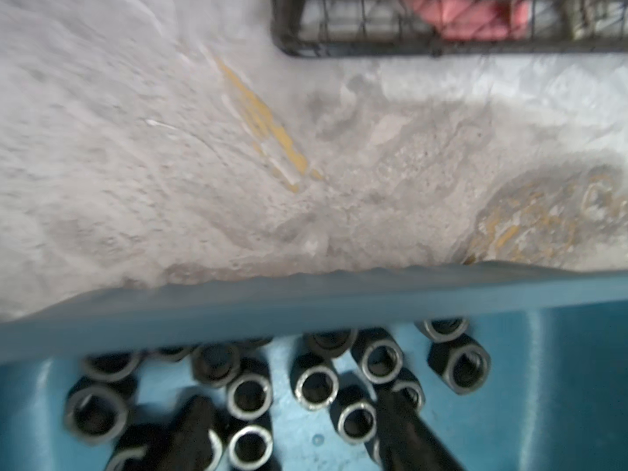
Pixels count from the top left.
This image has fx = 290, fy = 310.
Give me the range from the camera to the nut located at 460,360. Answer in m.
0.127 m.

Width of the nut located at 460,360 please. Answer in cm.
2.3 cm.

